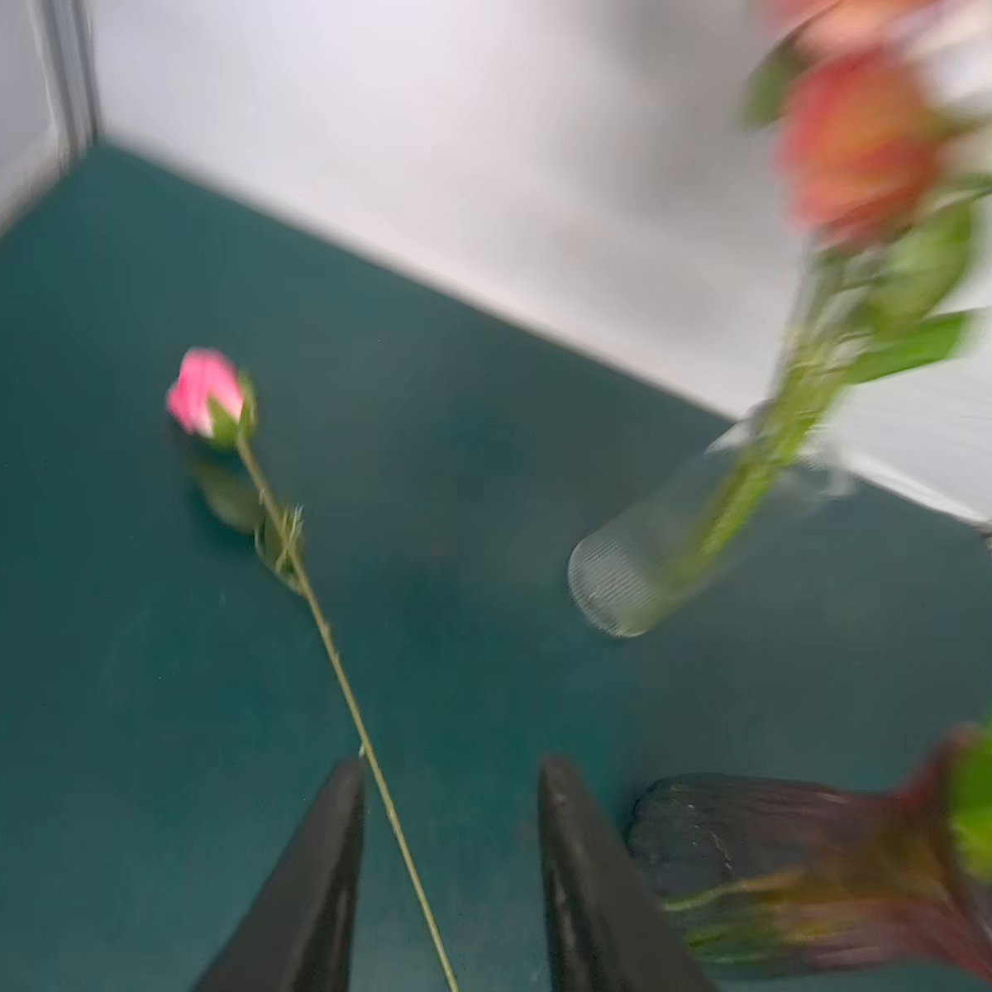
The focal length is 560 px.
Q1. If I crop a thin strip at a time from the left side, which of the pink bud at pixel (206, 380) or the vase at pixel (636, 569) stays in the picture longer?
A1. the vase

Q2. With the photo rotated by two full turns, is the pink bud to the right or left of the vase?
A2. left

Q3. In pixel coordinates with the origin at the top-left and y increasing downward, which has the larger y value: the pink bud or the vase?
A3. the vase

